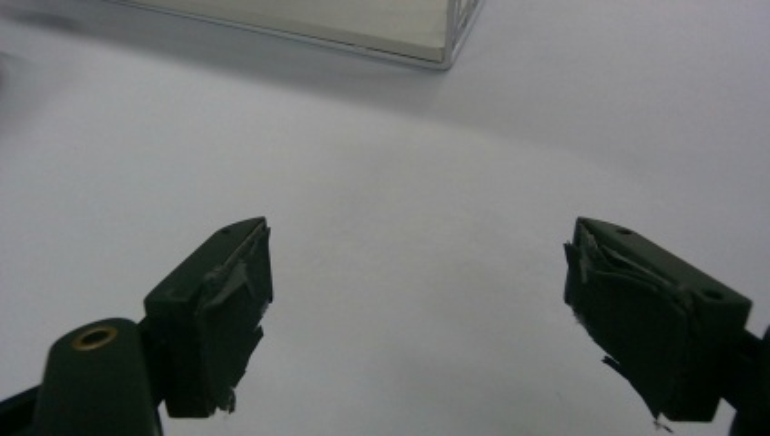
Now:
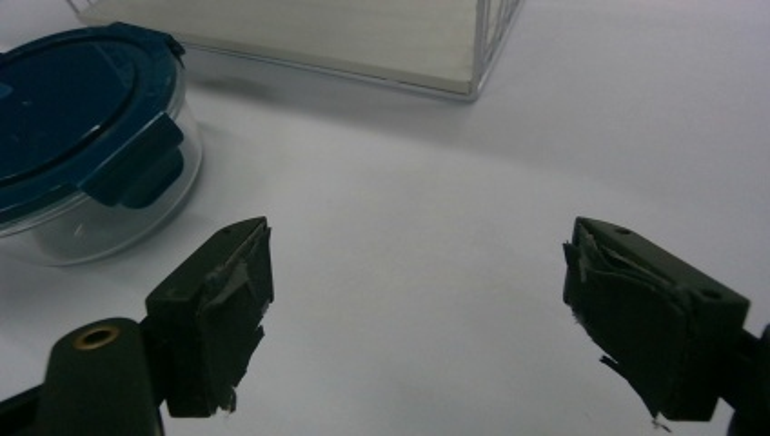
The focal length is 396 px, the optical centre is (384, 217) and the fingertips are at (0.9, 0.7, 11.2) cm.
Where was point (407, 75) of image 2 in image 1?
[376, 40]
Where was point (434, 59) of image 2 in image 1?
[405, 23]
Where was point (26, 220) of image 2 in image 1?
out of view
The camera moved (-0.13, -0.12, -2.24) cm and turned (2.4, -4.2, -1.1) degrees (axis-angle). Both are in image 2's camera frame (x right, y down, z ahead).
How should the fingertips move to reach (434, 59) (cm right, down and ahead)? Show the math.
In image 1: (405, 23)
Lens distortion: small
Without the rotation = (405, 23) rotated by (-2.4, 4.2, 1.1) degrees = (437, 43)
Shift in y = 43 - 59 = -16 px
Pixels from centre = 43 - 217 = -174 px
Depth = (focal length · move down - pixels from centre · move ahead) / shift = (396 · (-0.12) - (-174) · (-2.24)) / (-16) = (-47.52 - 389.76) / (-16) = -437.28 / (-16) = 27.3 cm
Right of the camera = (x - centre x) · depth / focal length = (434 - 384) · 27.3 / 396 = 3.4 cm
Down from the camera = (y - centre y) · depth / focal length = (59 - 217) · 27.3 / 396 = -10.9 cm
Offset = (right, down, depth) - fingertips = (3.4, -10.9, 27.3) - (0.9, 0.7, 11.2) = (2.5, -11.6, 16.1) cm
If I closed now, would that point be between the fingertips? no
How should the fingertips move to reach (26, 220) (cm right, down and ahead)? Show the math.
In image 1: out of view, so can't triangulate
Depth by eye ≈ 16.5 cm
Right of the camera ≈ -15.1 cm
Down from the camera ≈ 0.1 cm
Offset = (right, down, depth) - fingertips = (-15.1, 0.1, 16.5) - (0.9, 0.7, 11.2) = (-16.0, -0.6, 5.3) cm
If I closed now, would that point be between the fingertips? no
